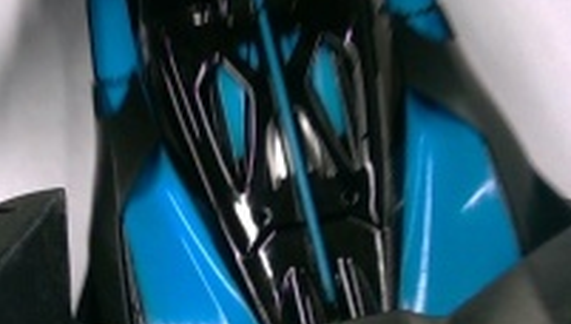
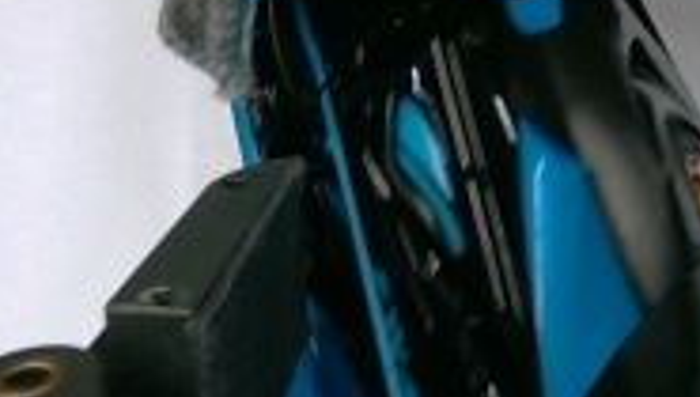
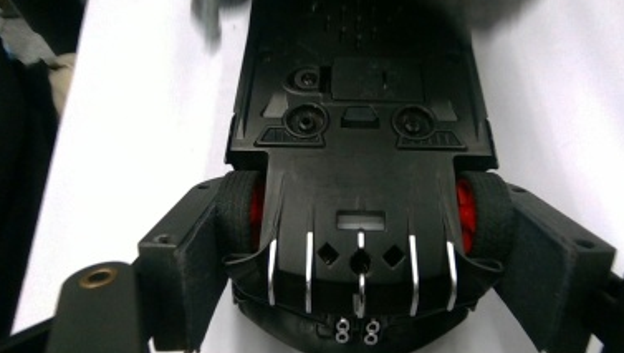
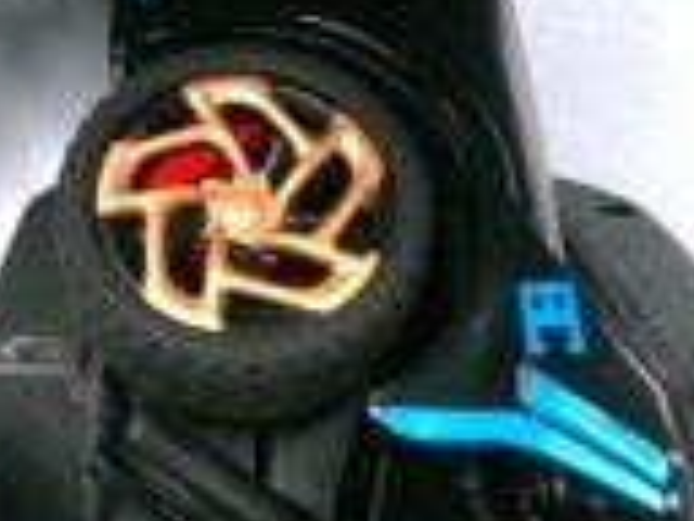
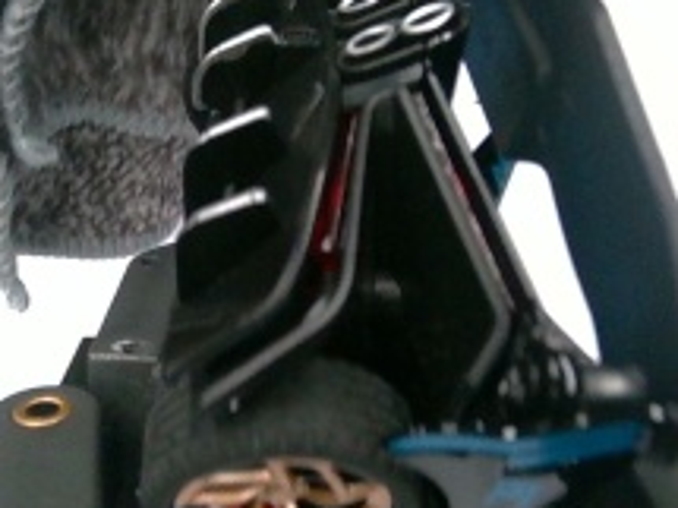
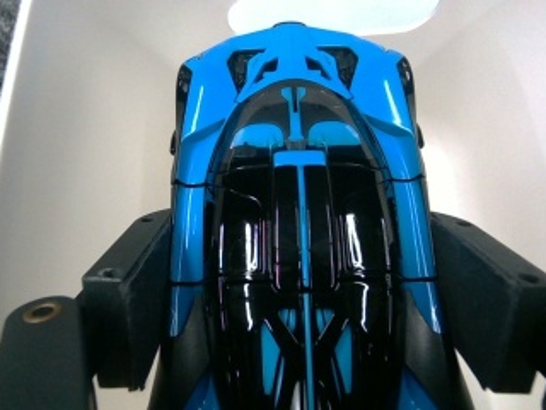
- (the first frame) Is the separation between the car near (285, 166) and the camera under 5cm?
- No.
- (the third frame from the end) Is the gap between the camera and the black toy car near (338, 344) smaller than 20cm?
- Yes.
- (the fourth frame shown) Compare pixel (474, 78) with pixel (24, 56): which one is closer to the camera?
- It looks like pixel (474, 78) is nearer.
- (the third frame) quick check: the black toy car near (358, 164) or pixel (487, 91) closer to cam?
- The black toy car near (358, 164) is closer to the camera.
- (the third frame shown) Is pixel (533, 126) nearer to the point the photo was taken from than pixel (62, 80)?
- Yes.
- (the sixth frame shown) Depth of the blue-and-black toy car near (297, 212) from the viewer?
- Estimated at 7.3cm.
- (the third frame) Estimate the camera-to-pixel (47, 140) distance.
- Approximately 23.1cm.
